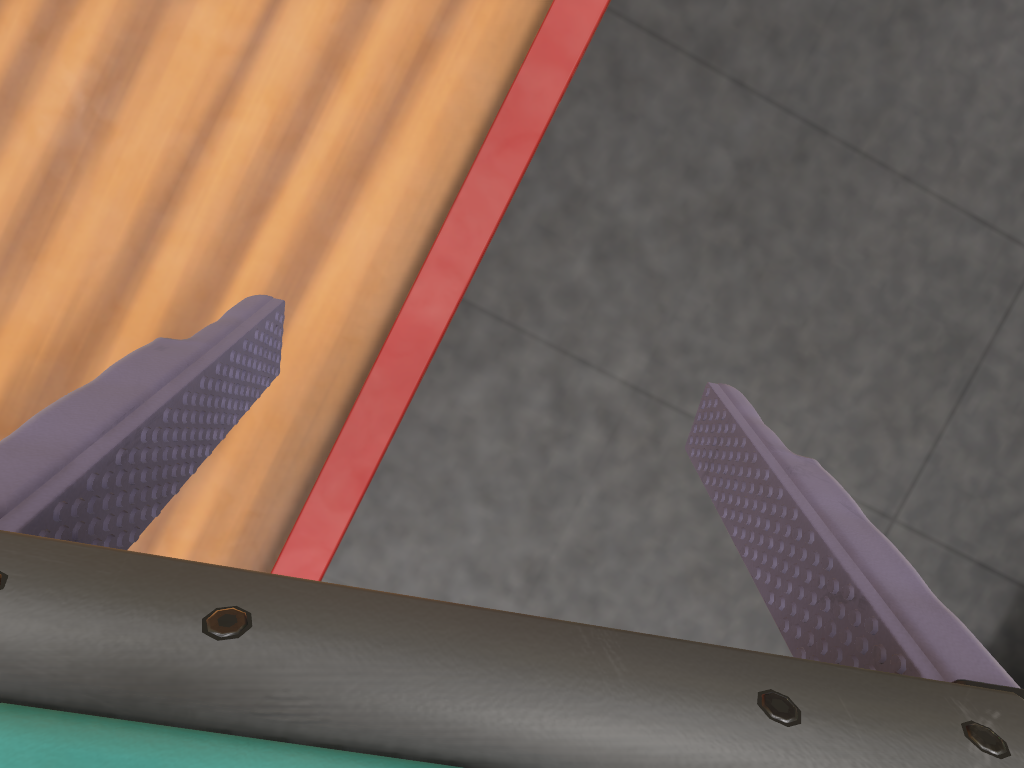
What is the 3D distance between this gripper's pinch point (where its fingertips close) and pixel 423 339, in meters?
0.213

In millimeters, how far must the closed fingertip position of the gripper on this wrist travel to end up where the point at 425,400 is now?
1102

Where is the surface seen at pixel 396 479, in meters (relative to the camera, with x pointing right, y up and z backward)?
(-0.223, -0.184, -1.308)

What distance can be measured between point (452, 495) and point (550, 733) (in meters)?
1.273

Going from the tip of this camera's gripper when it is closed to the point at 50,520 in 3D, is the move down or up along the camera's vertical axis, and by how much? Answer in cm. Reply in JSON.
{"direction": "down", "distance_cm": 2.2}

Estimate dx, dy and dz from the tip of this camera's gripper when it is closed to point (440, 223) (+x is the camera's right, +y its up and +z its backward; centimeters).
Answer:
(-4.1, 10.2, -22.9)

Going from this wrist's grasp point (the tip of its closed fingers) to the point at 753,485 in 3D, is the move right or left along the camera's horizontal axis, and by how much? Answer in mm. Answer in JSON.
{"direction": "right", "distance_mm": 64}

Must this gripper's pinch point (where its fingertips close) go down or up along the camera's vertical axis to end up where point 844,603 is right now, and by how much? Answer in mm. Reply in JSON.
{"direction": "down", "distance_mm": 41}

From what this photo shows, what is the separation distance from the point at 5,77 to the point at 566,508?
109.9cm

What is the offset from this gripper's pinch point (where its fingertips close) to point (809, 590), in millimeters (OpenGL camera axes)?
(64, -43, 75)

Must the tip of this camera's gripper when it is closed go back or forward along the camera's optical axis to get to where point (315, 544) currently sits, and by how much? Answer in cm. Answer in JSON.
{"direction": "forward", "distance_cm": 21.3}

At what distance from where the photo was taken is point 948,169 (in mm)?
1319

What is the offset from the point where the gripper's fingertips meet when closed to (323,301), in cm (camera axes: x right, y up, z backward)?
(-11.6, 5.1, -22.9)

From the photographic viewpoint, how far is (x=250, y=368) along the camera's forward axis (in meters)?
0.177

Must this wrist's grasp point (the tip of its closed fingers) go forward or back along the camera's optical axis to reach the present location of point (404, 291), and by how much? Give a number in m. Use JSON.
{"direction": "forward", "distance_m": 0.232}

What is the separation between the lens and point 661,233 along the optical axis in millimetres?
1296

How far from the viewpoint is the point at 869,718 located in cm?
7.4

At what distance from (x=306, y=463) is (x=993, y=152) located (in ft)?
4.837

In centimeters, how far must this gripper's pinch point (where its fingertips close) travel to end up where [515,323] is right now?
109.3

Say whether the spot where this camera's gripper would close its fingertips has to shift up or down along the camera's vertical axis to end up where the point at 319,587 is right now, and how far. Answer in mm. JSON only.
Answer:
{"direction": "down", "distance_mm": 25}
